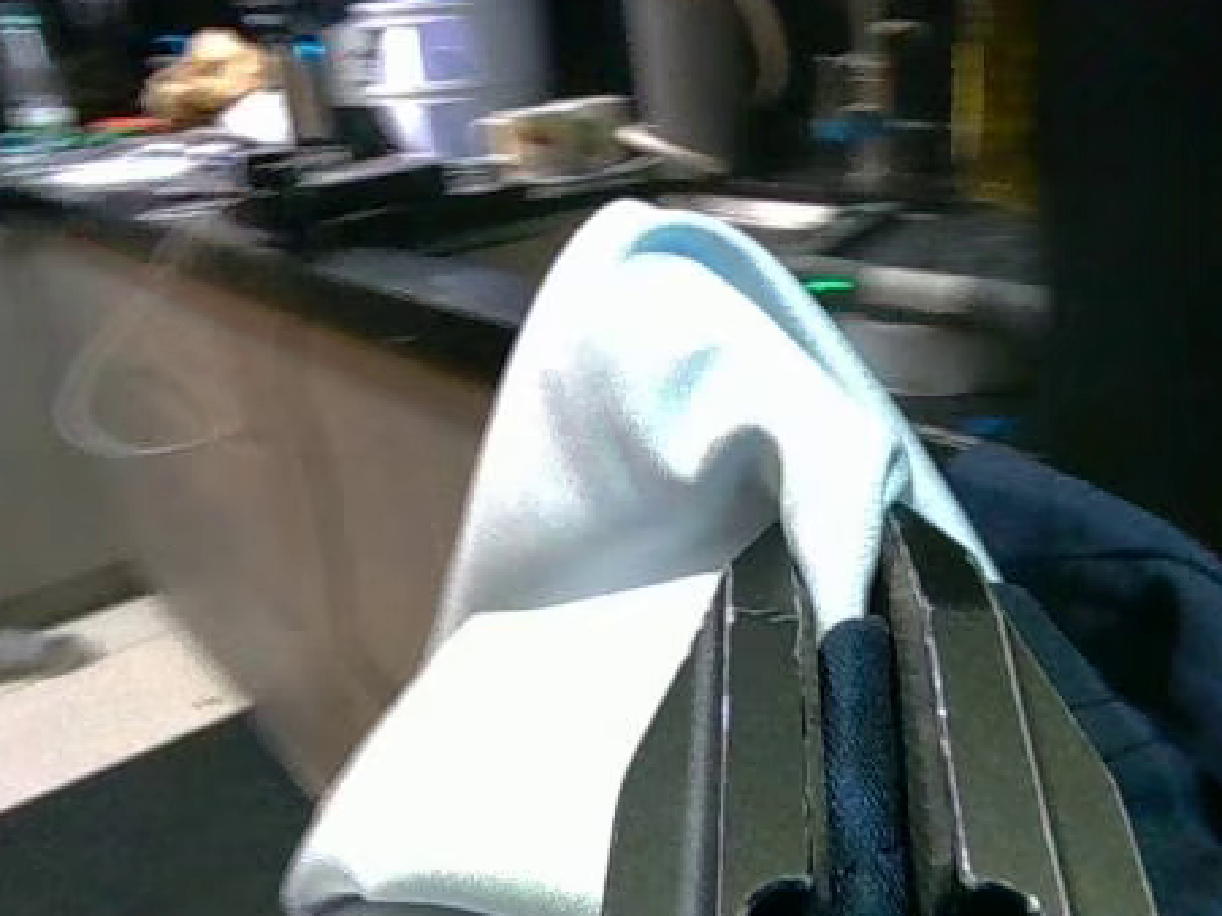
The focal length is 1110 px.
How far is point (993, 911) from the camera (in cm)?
6.6
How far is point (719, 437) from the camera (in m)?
0.110
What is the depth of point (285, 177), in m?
0.938
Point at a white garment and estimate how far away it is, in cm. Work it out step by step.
Pixel: (686, 402)
Endpoints: (353, 906), (842, 337)
Span in the image = √((842 - 353)² + (906 - 337)²) = 750 px
Physical span ≈ 7.8 cm
Distance = focal length × physical span / span in the image = 1110 × 7.8 / 750 = 11.5 cm
